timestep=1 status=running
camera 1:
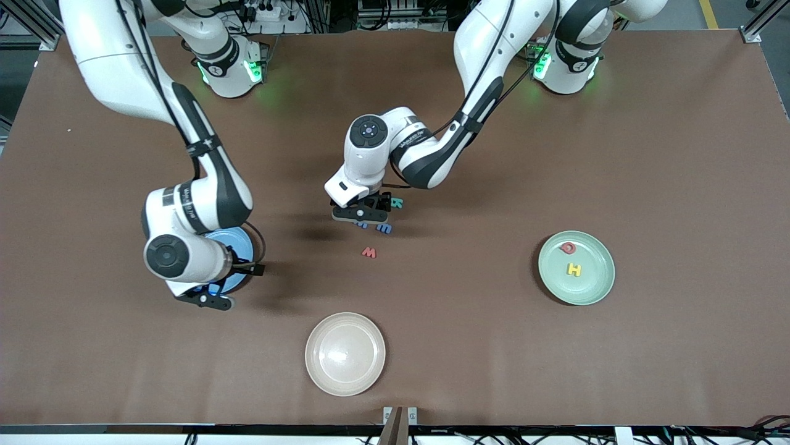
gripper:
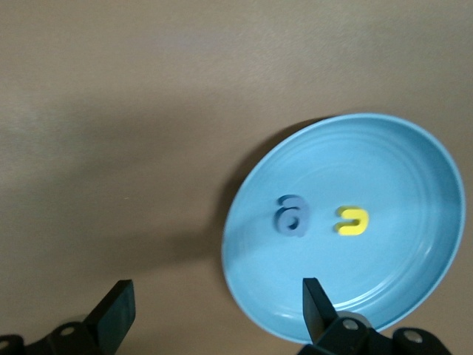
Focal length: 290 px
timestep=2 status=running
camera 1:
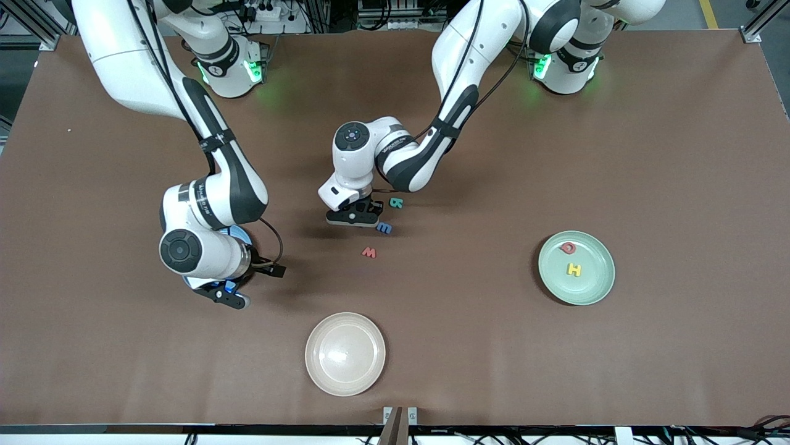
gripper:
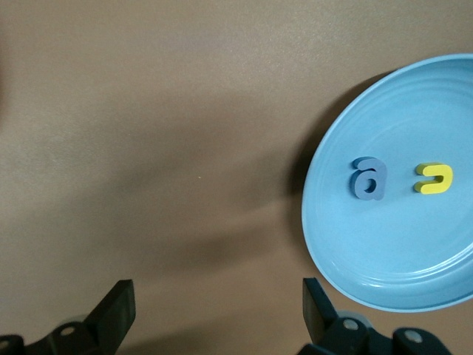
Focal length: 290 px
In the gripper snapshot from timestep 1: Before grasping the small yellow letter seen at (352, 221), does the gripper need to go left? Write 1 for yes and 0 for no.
0
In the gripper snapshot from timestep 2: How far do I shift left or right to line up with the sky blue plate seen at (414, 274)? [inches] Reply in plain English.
Close to 6.4 inches to the right.
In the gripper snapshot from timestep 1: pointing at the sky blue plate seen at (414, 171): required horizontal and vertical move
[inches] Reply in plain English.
Move 6.1 inches to the right and 2.3 inches up.
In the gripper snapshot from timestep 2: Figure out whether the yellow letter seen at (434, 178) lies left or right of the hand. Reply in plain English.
Right!
